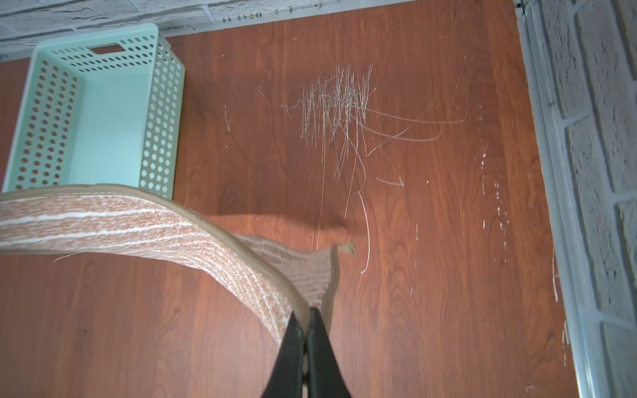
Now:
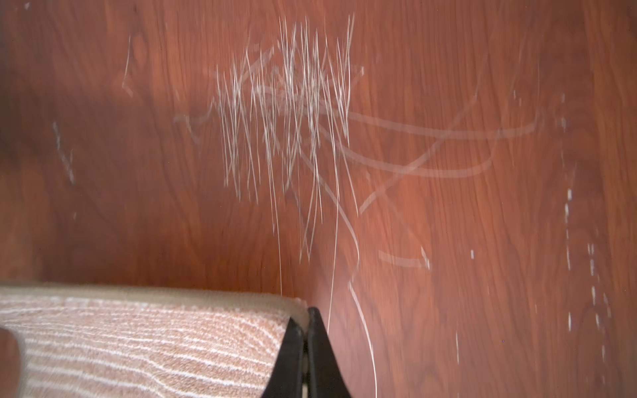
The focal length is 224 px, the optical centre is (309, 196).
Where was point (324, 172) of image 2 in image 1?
[351, 135]
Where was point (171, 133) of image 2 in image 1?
[278, 112]
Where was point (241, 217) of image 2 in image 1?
[306, 153]
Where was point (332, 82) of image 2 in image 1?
[359, 94]
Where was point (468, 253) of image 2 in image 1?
[425, 181]
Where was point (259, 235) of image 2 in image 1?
[314, 163]
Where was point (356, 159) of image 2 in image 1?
[368, 129]
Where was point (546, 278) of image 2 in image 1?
[470, 198]
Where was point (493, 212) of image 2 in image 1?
[440, 161]
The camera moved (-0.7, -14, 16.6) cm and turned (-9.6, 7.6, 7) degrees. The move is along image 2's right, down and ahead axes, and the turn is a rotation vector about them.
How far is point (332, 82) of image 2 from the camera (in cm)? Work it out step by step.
In image 1: (359, 94)
Lens distortion: small, but non-square pixels can throw off triangulation
Estimated depth ≈ 18.6 cm
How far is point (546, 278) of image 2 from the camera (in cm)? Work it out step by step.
In image 1: (470, 198)
Lens distortion: small
With the camera's turn undone = (470, 198) rotated by (9.6, -7.6, -7) degrees = (428, 145)
Shift in y = 145 − 278 = -133 px
Pixels from centre = 145 − 196 = -51 px
Depth = (focal length × move down − pixels from centre × move ahead) / shift = (224 × (-14) − (-51) × 16.6) / (-133) = (-3136 − (-846.6)) / (-133) = -2289.4 / (-133) = 17.2 cm
